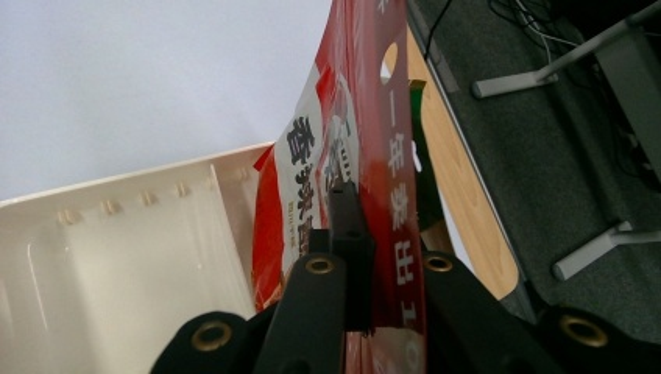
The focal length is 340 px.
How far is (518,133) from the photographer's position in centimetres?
141.4

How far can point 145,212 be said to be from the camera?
0.261 meters

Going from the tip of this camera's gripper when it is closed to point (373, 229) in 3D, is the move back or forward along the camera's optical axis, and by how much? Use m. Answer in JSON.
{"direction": "back", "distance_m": 0.030}

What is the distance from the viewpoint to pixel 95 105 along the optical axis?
0.271m

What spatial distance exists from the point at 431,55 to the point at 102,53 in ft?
4.224

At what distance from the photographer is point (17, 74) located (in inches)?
10.07

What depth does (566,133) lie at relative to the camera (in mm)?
1515

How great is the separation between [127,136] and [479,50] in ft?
5.003

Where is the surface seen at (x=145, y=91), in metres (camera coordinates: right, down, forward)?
(-0.157, -0.082, 0.287)

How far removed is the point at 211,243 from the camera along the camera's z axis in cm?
27.4

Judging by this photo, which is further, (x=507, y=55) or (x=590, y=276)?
(x=507, y=55)

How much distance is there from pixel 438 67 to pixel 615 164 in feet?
3.324

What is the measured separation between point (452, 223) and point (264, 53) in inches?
10.72

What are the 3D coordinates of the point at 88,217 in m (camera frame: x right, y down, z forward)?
(-0.176, 0.022, 0.244)

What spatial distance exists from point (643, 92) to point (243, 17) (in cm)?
149.6

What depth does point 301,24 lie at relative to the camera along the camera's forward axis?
1.173ft

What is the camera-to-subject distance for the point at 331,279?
6.8cm

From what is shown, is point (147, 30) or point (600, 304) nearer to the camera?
point (147, 30)

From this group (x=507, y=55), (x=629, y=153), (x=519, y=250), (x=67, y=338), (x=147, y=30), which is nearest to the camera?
(x=67, y=338)

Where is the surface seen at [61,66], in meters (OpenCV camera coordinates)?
(-0.214, -0.096, 0.268)

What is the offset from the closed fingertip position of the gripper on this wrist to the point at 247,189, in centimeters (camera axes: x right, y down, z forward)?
(-8.0, -0.5, 18.0)

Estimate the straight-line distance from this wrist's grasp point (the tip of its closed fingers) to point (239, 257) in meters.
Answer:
0.193

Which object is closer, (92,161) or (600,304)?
(92,161)

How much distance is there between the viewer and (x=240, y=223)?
0.285 metres

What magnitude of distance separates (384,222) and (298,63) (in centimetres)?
30.4

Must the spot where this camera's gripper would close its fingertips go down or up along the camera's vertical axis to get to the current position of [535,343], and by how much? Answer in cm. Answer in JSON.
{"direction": "down", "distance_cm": 1.8}

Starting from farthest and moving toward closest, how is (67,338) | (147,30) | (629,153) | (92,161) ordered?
(629,153) > (147,30) > (92,161) > (67,338)
